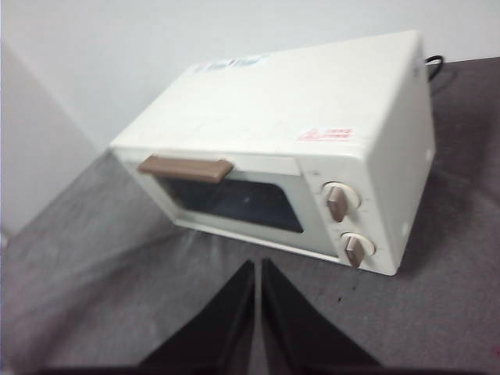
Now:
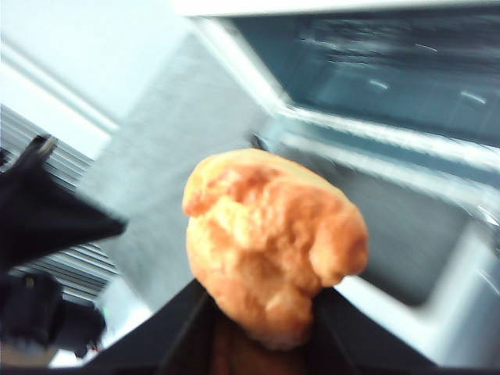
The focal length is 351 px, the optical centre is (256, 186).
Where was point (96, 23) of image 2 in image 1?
[0, 137]
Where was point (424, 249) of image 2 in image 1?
hidden
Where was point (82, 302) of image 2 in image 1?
out of view
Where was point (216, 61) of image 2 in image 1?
[121, 176]
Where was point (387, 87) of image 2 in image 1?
[248, 199]
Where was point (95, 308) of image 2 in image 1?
out of view
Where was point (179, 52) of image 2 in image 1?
[86, 167]
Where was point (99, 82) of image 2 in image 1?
out of view
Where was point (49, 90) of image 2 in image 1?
out of view
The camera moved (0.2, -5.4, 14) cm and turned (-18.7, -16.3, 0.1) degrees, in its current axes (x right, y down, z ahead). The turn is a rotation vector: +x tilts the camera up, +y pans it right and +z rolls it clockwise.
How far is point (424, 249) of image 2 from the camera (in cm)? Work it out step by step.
In image 1: hidden, so can't triangulate
Depth by eye ~ 31.0 cm
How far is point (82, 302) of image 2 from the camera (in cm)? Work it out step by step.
In image 1: out of view, so can't triangulate
Depth by eye ~ 51.3 cm
